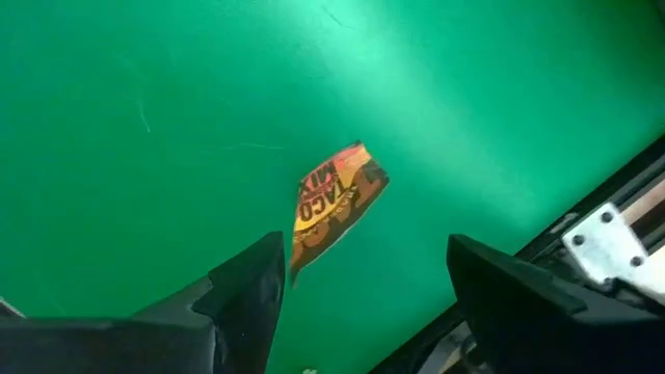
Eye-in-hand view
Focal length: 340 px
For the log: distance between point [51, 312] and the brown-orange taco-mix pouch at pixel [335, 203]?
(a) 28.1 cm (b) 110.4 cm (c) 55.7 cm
a
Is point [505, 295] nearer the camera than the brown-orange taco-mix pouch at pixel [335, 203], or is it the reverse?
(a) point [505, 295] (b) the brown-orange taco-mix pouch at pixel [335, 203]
a
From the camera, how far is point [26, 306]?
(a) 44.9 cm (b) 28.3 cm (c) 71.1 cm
b
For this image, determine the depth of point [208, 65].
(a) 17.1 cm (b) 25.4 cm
b
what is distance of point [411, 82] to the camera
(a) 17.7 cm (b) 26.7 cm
b
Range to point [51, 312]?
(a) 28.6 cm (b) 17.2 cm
a
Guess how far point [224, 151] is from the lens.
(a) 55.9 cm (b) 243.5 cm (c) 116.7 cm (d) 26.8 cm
d
